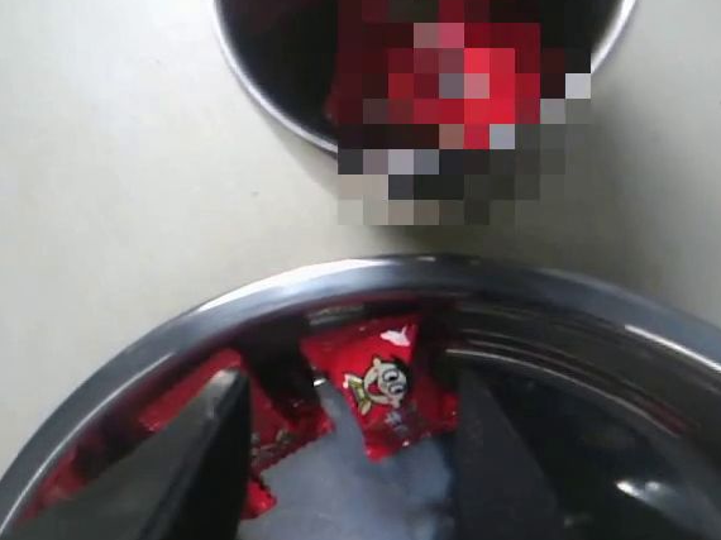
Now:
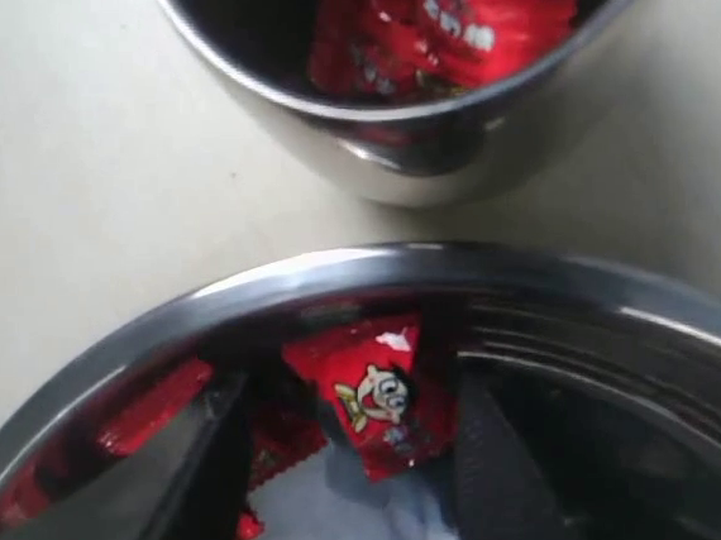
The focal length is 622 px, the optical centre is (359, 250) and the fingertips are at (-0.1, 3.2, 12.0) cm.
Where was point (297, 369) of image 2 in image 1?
[313, 360]
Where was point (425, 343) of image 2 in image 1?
[421, 340]
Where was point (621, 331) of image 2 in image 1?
[585, 333]
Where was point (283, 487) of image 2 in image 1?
[295, 465]
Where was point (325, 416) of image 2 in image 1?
[335, 401]
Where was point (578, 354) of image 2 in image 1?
[550, 352]
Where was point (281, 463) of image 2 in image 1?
[294, 443]
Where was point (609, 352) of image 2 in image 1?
[575, 350]
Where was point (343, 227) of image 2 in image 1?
[350, 241]
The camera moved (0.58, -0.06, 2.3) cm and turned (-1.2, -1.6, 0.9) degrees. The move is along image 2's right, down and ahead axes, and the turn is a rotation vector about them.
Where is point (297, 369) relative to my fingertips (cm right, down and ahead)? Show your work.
Same point in image 1: (313, 360)
Lens distortion: small
With the camera's turn undone = (313, 360) rotated by (1.2, 1.6, -0.9) degrees = (332, 347)
Shift in x = 332 - 297 = 35 px
Pixels from centre = 332 - 359 = -27 px
Depth = (focal length × move right - pixels from centre × move ahead) / shift = (622 × 0.58 - (-27) × 2.3) / 35 = (360.76 - (-62.1)) / 35 = 422.86 / 35 = 12.1 cm
Right of the camera = (x - centre x) × depth / focal length = (297 - 359) × 12.1 / 622 = -1.2 cm
Down from the camera = (y - centre y) × depth / focal length = (369 - 250) × 12.1 / 622 = 2.3 cm
Offset = (right, down, depth) - fingertips = (-1.2, 2.3, 12.1) - (-0.1, 3.2, 12.0) = (-1.1, -0.9, 0.1) cm
Is that point where the fingertips would close? yes
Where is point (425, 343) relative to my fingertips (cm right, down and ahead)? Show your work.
Same point in image 1: (421, 340)
Lens distortion: small
With the camera's turn undone = (421, 340) rotated by (1.2, 1.6, -0.9) degrees = (440, 326)
Shift in y = 326 - 343 = -17 px
Pixels from centre = 326 - 250 = 76 px
Depth = (focal length × move down - pixels from centre × move ahead) / shift = (622 × (-0.06) - 76 × 2.3) / (-17) = (-37.32 - 174.8) / (-17) = -212.12 / (-17) = 12.5 cm
Right of the camera = (x - centre x) × depth / focal length = (425 - 359) × 12.5 / 622 = 1.3 cm
Down from the camera = (y - centre y) × depth / focal length = (343 - 250) × 12.5 / 622 = 1.9 cm
Offset = (right, down, depth) - fingertips = (1.3, 1.9, 12.5) - (-0.1, 3.2, 12.0) = (1.4, -1.3, 0.5) cm
Is that point where the fingertips would close? maybe
